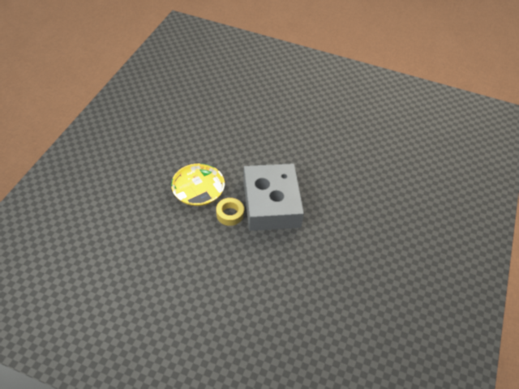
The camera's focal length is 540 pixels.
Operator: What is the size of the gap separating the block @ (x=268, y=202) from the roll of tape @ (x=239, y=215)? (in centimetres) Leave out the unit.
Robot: 0.7
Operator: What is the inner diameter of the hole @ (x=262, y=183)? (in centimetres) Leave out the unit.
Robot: 2.9
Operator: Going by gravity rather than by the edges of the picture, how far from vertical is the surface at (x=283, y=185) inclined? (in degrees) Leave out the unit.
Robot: 90
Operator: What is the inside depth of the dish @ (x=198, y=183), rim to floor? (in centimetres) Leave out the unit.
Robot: 1.4
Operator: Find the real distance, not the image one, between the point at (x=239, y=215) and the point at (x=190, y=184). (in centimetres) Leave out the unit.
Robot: 12.9
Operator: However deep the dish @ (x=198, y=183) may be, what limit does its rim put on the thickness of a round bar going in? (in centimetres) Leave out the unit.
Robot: 9.8
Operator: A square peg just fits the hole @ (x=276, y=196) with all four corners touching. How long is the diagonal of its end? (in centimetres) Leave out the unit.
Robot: 2.8
